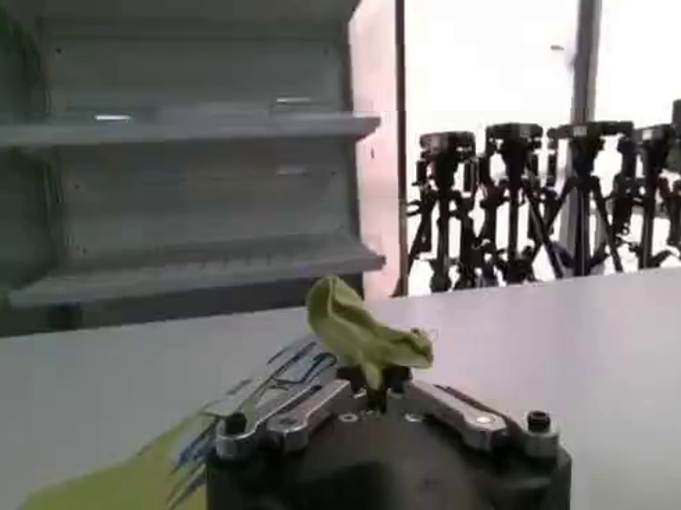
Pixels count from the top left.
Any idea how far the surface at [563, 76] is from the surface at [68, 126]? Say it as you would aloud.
One hundred eighty-three centimetres.
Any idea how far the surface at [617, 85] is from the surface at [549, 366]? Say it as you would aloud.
One hundred ninety-seven centimetres.
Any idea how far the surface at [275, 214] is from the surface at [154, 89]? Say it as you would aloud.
Fifty-two centimetres.
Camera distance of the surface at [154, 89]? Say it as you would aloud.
One hundred thirty-eight centimetres.
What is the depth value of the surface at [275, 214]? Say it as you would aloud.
One hundred forty-nine centimetres.
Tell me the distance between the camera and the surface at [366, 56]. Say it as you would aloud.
One hundred fifty-five centimetres.
